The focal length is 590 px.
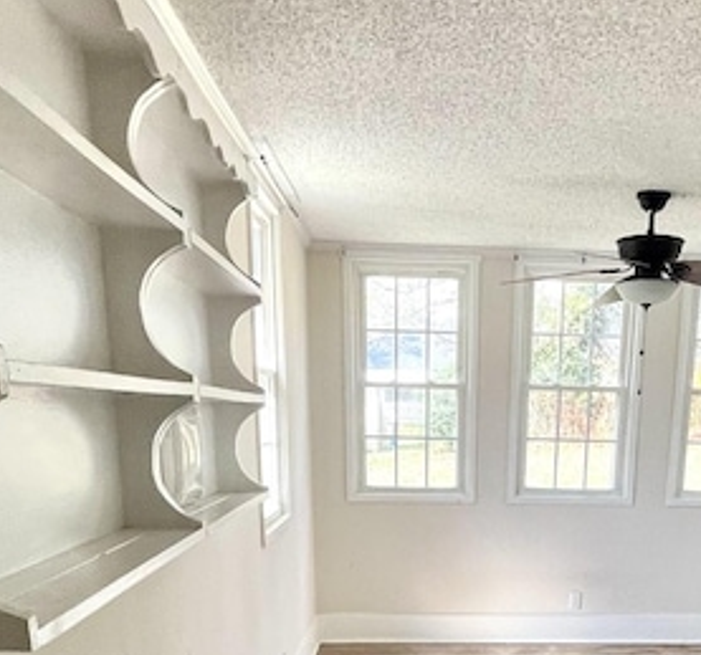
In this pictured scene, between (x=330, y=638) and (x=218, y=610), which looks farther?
(x=330, y=638)

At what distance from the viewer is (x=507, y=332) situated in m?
3.61

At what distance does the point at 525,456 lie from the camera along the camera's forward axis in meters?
3.64

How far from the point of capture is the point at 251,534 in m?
2.42

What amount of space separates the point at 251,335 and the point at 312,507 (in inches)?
75.5

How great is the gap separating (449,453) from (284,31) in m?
2.87

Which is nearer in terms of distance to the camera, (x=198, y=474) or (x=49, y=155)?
(x=49, y=155)

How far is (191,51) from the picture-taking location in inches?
63.2

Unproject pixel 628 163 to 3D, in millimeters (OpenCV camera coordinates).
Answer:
(1072, -614, 2038)

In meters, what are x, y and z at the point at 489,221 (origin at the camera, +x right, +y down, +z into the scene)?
(0.78, -0.55, 2.99)

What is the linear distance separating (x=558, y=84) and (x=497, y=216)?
1.38 m

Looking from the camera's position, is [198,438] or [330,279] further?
[330,279]

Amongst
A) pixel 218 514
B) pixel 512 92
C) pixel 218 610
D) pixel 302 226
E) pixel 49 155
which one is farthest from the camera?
pixel 302 226

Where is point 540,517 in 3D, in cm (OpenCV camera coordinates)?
(129, 124, 361)

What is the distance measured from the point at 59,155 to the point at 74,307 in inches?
12.0

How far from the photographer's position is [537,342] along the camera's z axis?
3.61m

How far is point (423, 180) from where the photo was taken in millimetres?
2427

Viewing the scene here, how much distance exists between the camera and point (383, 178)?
2.44m

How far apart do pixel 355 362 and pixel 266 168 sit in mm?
1633

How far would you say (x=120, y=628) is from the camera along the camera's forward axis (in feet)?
4.63

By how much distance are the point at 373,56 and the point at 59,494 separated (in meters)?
1.17

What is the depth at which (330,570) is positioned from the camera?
12.6ft

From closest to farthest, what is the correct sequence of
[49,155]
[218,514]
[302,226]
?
[49,155], [218,514], [302,226]
